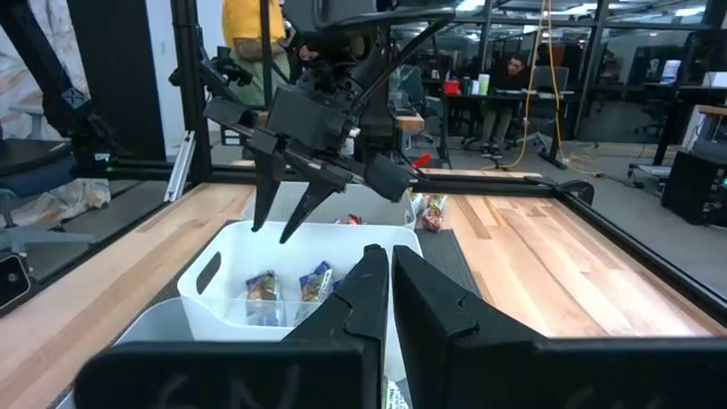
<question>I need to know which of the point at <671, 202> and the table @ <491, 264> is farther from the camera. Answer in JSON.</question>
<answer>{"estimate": "point at <671, 202>"}</answer>
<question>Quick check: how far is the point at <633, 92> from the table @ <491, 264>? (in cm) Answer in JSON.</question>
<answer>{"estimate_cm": 495.7}</answer>
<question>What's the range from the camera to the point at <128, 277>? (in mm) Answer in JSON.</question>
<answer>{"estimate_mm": 427}</answer>
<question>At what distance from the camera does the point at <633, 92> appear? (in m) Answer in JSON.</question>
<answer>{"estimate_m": 4.225}</answer>
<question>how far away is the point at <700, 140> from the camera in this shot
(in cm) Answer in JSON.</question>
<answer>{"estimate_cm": 307.7}</answer>
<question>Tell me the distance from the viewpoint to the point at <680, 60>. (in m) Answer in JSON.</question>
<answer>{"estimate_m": 3.115}</answer>
